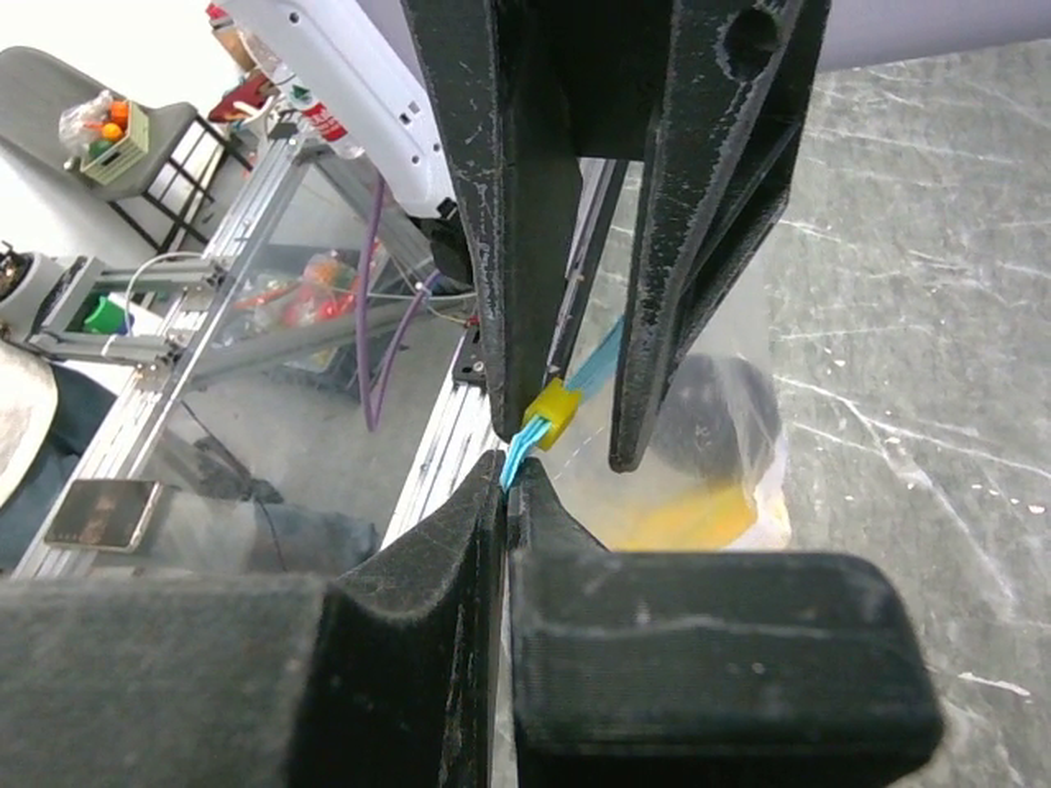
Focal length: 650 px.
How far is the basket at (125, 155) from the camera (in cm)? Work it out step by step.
Real span ≈ 30.2 cm
Edges: (96, 181), (146, 115)
Span in the image = √((146 - 96)² + (181 - 115)²) = 83 px
Depth = focal length × real span / span in the image = 650 × 30.2 / 83 = 236.5 cm
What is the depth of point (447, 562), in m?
0.084
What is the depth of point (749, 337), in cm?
49.5
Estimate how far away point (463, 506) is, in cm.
10.7
